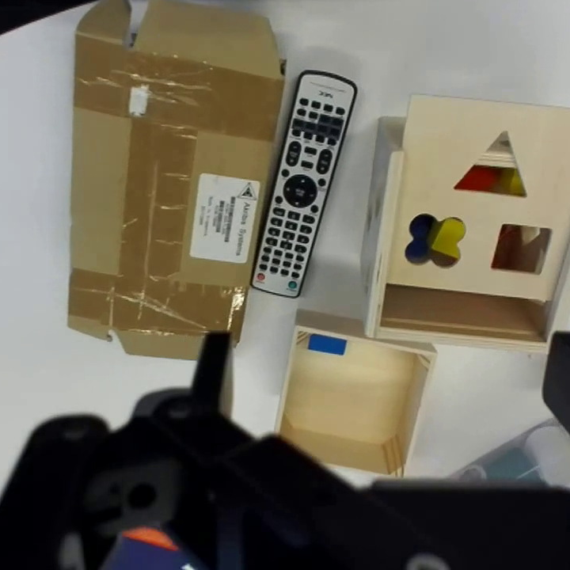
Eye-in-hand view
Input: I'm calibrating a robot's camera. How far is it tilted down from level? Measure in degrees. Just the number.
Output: 65
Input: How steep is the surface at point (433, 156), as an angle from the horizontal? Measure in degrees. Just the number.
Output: 4
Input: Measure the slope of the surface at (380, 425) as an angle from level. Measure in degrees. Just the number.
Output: 1
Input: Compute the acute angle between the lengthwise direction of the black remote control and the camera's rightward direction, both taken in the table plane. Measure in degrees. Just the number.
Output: 77
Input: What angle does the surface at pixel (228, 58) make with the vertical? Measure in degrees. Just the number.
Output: 78
